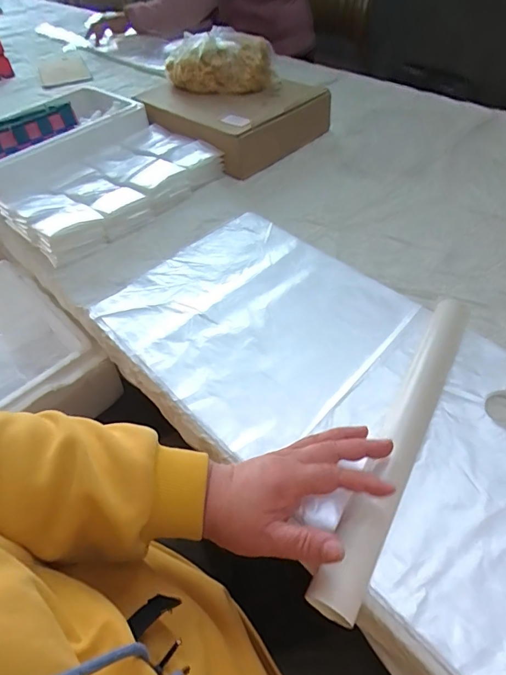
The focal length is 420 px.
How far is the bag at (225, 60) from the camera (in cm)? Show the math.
Edge pixels: (165, 60), (271, 60)
Physical size ≈ 21.3 cm
Size in the image = 271 - 165 = 106 px
Distance = focal length × physical size / size in the image = 420 × 21.3 / 106 = 84.4 cm
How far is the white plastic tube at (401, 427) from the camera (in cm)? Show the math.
Edge pixels: (446, 300), (326, 617)
Physical size ≈ 32.3 cm
Size in the image = √((446 - 326)² + (617 - 300)²) = 339 px
Distance = focal length × physical size / size in the image = 420 × 32.3 / 339 = 40.0 cm
